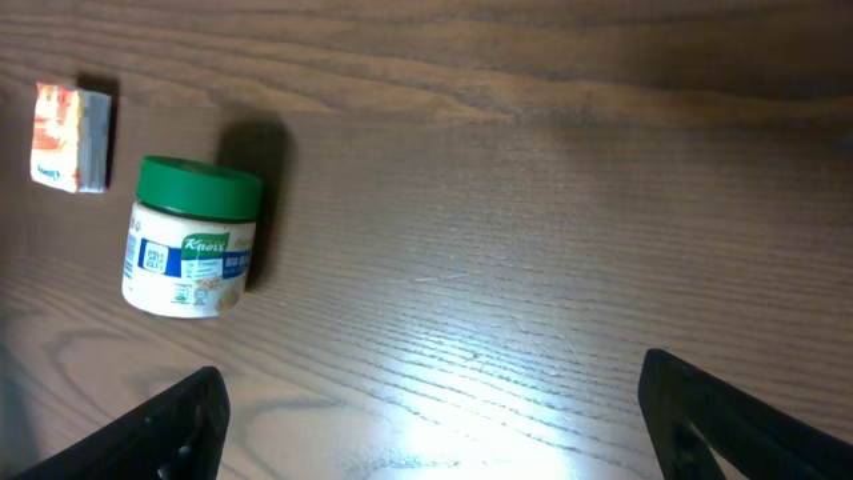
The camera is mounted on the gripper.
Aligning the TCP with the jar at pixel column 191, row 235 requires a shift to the left.
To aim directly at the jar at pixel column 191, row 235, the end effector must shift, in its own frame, down.
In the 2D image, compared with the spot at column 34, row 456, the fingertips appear higher.
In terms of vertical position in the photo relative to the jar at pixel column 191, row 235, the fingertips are further down.
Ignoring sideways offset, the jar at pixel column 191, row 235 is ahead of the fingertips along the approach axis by 5 in.
